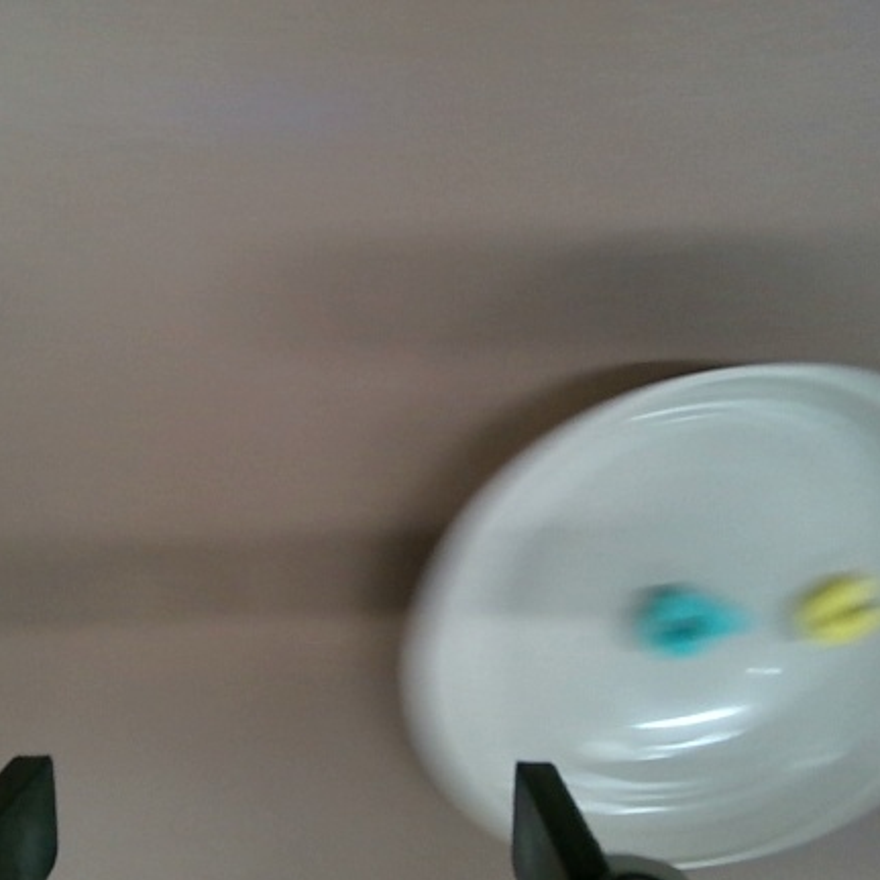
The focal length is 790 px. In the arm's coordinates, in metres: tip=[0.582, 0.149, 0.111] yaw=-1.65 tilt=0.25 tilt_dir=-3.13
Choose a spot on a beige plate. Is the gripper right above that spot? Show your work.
Beige plate: at (748, 752)
Going straight down, the gripper lands at: (300, 548)
Gap right in the picture ~ 0.168 m
Gap up in the picture ~ -0.088 m
Picture right, in the arm's axes = (cos(yaw), sin(yaw)) = (cos(-1.65), sin(-1.65)) = (-0.079, -0.997)
Picture up, in the arm's axes = (-sin(yaw), cos(yaw)) = (0.997, -0.079)
Move = gap right * picture right + gap up * picture up = 0.168 * (-0.079, -0.997) + (-0.088) * (0.997, -0.079) = (-0.101, -0.161) m
New position = tip + move = (0.582, 0.149) + (-0.101, -0.161) = (0.481, -0.012) m
Length of the move = sqrt((-0.101)**2 + (-0.161)**2) = 0.190 m
Lined up (within 0.02 m)? 0.190 >= 0.02, so no
